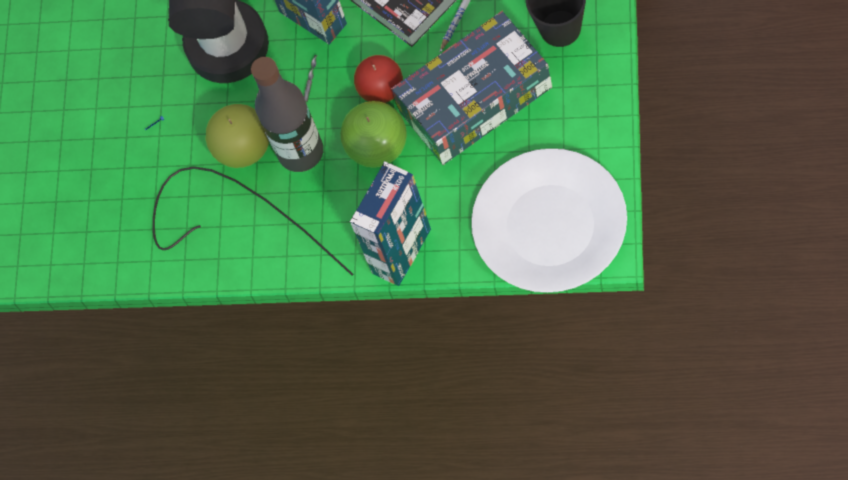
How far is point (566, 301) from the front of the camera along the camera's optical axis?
3.606m

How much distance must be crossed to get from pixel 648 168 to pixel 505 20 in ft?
3.338

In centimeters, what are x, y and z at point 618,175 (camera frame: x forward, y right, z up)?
(268.5, 23.9, 7.9)

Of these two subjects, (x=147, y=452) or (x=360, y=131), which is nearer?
(x=360, y=131)

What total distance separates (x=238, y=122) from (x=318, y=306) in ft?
3.268

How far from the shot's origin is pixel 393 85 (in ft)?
8.938

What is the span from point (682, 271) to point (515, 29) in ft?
3.278

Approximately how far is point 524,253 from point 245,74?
43.9cm

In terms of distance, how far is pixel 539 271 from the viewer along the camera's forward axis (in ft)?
8.668

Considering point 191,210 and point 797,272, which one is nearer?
point 191,210

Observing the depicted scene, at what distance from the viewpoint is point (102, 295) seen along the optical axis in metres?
2.715

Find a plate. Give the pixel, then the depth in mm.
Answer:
(549, 220), 2670 mm

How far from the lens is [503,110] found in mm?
2704

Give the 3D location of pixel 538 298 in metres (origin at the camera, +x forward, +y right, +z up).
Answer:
(3.614, 0.189, -0.097)

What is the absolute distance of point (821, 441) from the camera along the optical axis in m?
3.460

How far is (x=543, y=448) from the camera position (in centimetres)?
351.6

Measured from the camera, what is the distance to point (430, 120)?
267.0cm
